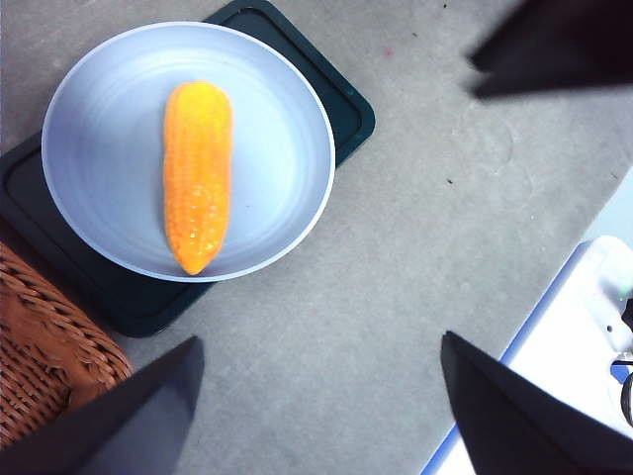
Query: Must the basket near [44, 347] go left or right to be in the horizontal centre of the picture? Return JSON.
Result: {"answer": "right"}
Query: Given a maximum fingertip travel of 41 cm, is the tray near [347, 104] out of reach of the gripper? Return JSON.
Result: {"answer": false}
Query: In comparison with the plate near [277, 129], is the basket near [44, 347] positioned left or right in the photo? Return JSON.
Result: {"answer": "left"}
